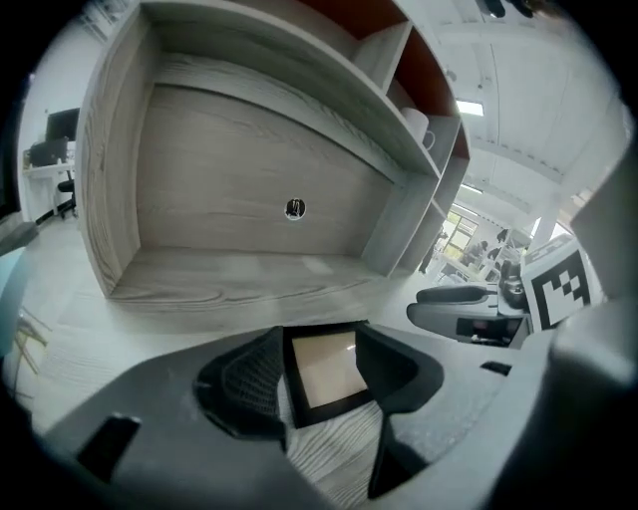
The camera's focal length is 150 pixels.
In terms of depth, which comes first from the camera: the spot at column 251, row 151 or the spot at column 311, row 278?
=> spot at column 251, row 151
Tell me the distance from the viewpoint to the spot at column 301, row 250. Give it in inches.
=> 15.4
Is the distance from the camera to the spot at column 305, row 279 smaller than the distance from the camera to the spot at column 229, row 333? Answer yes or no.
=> no
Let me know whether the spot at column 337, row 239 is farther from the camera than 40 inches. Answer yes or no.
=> no
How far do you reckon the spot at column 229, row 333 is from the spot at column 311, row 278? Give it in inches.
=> 7.6
